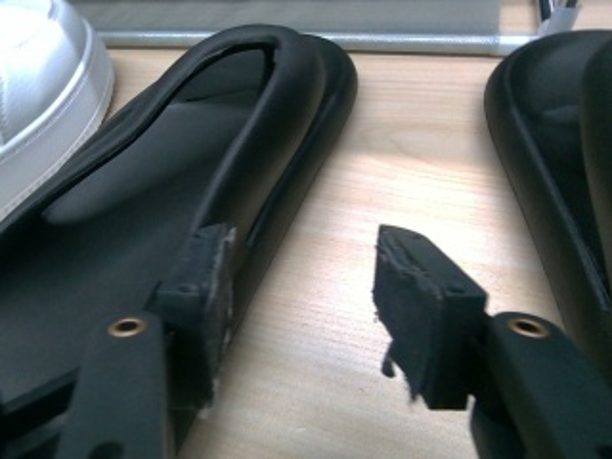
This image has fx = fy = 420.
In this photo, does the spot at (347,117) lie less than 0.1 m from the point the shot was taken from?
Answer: No
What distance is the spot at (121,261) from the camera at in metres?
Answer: 0.154
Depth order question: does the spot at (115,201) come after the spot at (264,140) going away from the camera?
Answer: Yes
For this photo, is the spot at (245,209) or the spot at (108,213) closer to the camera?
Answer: spot at (245,209)
